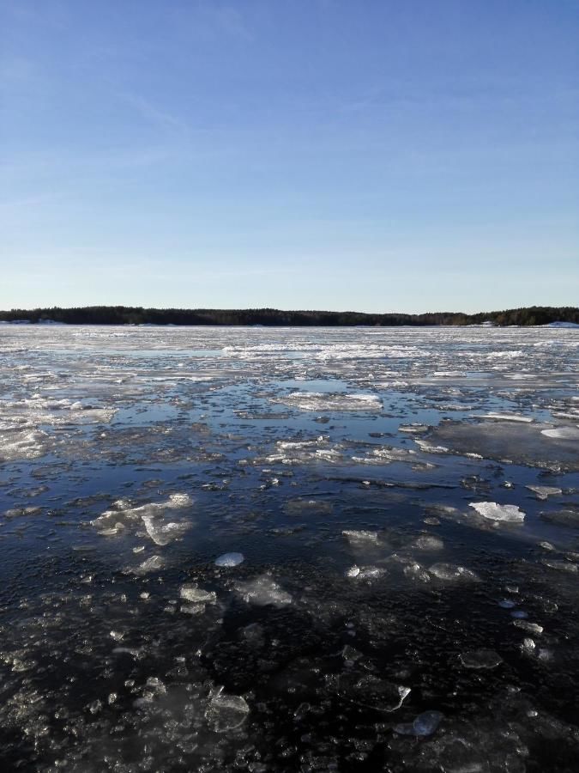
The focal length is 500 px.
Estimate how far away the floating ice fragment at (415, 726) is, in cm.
214.4
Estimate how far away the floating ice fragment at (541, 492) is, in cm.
494.9
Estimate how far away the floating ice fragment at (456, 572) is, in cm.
339.3
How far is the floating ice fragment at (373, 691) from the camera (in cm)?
232.4
